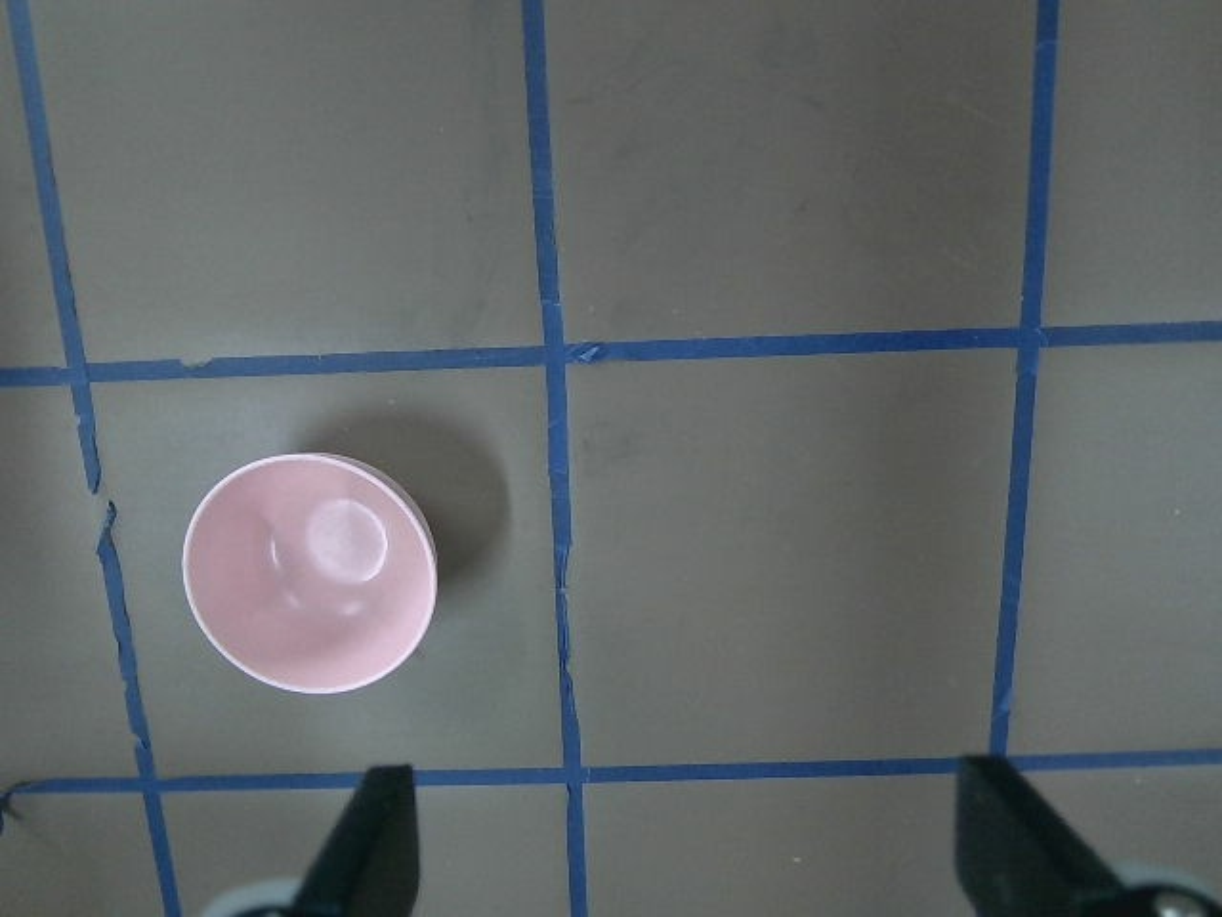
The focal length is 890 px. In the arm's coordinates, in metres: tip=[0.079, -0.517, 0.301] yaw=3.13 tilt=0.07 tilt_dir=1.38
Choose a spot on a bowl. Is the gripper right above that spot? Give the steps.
Bowl: at (308, 549)
Where the gripper would land: (649, 475)
Offset right in the image ≈ -0.180 m
Offset up in the image ≈ -0.036 m
Image right, in the arm's axes = (cos(yaw), sin(yaw)) = (cos(3.13), sin(3.13)) = (-1.000, 0.012)
Image up, in the arm's axes = (-sin(yaw), cos(yaw)) = (-0.012, -1.000)
Move = offset right × image right + offset up × image up = -0.180 × (-1.000, 0.012) + (-0.036) × (-0.012, -1.000) = (0.180, 0.034) m
Goal = tip + move = (0.079, -0.517) + (0.180, 0.034) = (0.259, -0.483) m
Length of the move = √(0.180² + 0.034²) = 0.183 m
Lined up (within 0.02 m)? 0.183 ≥ 0.02, so no
